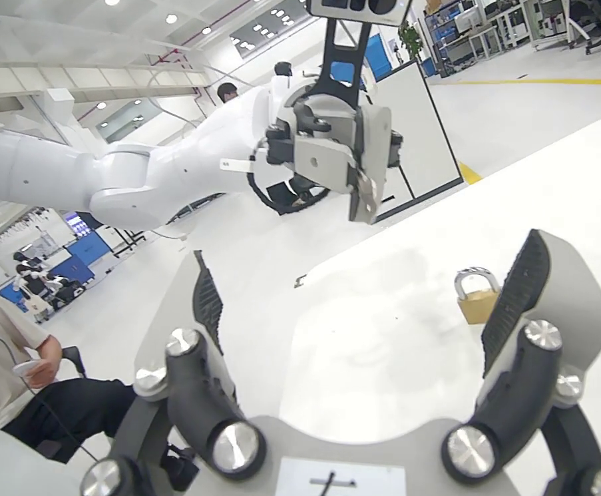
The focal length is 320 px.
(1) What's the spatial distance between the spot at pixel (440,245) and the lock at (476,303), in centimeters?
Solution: Looks like 16.5 centimeters.
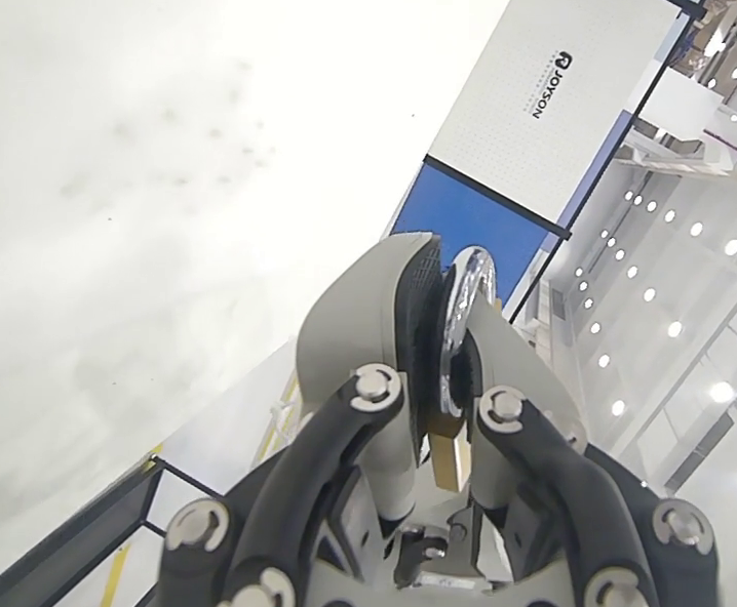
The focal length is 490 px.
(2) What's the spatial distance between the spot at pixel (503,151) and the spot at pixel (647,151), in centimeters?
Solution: Looks like 972.7 centimeters.
